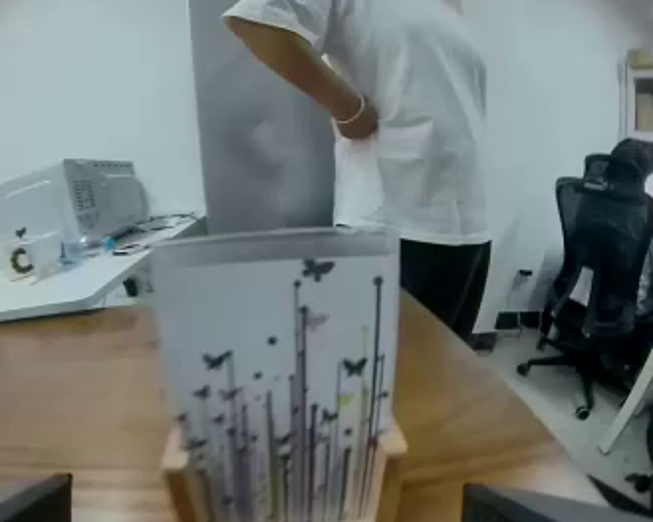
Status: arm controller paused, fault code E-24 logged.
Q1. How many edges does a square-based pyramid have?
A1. Eight edges

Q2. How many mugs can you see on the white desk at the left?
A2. Just one

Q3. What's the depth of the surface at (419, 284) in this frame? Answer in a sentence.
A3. Relative to the camera, the surface at (419, 284) sits at a depth of 719 millimetres.

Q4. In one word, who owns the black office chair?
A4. Unknown

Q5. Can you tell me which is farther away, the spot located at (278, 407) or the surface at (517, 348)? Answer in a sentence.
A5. Comparing the surface at (517, 348) and the spot located at (278, 407), the more distant object is the surface at (517, 348).

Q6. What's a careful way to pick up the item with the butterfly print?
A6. Grip it gently by its side edges and lift it straight up so it doesn't bend or crease.

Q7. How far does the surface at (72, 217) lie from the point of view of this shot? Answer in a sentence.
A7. In this image, the depth of the surface at (72, 217) is roughly 608 millimetres.

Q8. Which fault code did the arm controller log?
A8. The arm controller logged fault code E-24.

